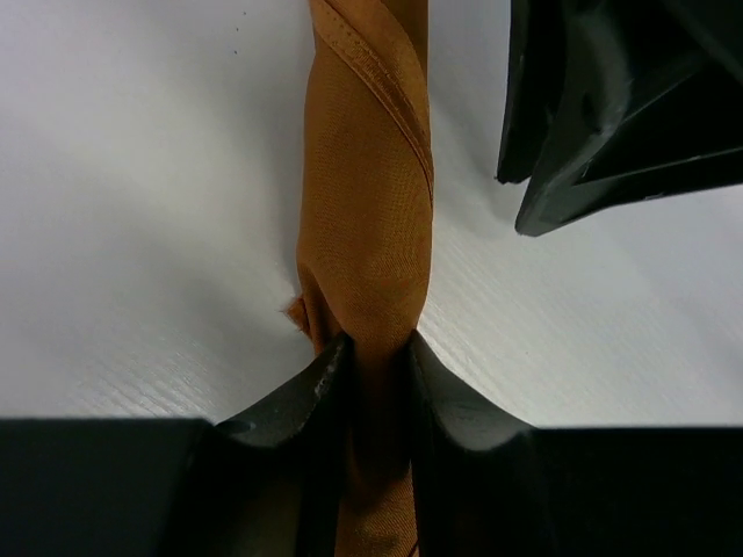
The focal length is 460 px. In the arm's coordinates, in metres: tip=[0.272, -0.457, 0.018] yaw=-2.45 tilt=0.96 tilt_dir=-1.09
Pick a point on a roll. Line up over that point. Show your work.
Roll: at (366, 209)
Going straight down, the gripper lands at: (372, 337)
Gap right in the image ≈ -0.007 m
Gap up in the image ≈ 0.039 m
Image right, in the arm's axes = (cos(yaw), sin(yaw)) = (cos(-2.45), sin(-2.45)) = (-0.770, -0.638)
Image up, in the arm's axes = (-sin(yaw), cos(yaw)) = (0.638, -0.770)
Move = gap right · image right + gap up · image up = -0.007 · (-0.770, -0.638) + 0.039 · (0.638, -0.770) = (0.030, -0.026) m
Goal = tip + move = (0.272, -0.457) + (0.030, -0.026) = (0.302, -0.483) m
Length of the move = √(0.030² + (-0.026)²) = 0.040 m
Lined up before the move (within 0.02 m)? 0.040 ≥ 0.02, so no
